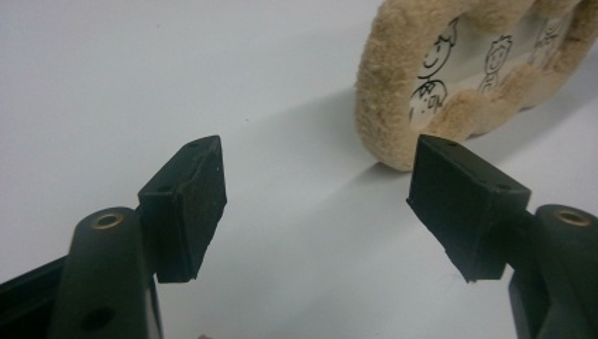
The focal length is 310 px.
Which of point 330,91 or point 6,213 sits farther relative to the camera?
point 330,91

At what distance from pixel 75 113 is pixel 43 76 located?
5.7 cm

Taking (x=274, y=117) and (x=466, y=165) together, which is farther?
(x=274, y=117)

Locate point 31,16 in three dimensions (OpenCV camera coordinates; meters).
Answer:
(-0.258, -0.148, 0.294)

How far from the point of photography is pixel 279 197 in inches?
7.71

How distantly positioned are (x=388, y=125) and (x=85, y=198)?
0.583ft

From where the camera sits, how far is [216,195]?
0.324ft

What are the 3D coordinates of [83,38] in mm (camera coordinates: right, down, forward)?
(-199, -121, 281)

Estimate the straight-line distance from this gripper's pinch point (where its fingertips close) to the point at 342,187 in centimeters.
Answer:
9.9

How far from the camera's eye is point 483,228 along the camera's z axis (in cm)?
7.7

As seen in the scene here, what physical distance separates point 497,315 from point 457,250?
0.117 meters

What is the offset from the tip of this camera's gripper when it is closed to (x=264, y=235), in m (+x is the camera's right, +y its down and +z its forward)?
(-0.030, 0.036, 0.065)

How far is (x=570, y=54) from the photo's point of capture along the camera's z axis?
28.3 cm

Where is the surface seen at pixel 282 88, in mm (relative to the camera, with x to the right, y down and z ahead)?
(-15, -73, 273)

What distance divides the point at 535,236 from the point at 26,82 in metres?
0.318

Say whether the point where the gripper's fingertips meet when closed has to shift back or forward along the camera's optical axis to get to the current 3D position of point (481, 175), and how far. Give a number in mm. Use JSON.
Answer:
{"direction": "back", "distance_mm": 32}

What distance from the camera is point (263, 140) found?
0.227 meters

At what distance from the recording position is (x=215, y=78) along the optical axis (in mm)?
269

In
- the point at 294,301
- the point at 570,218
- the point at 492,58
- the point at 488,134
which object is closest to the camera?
the point at 570,218

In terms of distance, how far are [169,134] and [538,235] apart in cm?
21.2

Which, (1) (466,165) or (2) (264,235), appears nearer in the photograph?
(1) (466,165)

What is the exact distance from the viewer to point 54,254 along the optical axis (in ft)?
0.500

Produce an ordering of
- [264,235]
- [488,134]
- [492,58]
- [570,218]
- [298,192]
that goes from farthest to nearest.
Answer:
[488,134], [492,58], [298,192], [264,235], [570,218]

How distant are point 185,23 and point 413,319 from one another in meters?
0.344

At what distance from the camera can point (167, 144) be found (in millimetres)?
211

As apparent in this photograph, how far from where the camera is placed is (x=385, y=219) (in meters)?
0.196

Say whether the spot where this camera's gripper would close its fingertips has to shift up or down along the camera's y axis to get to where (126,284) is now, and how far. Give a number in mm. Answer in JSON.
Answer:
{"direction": "down", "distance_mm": 19}
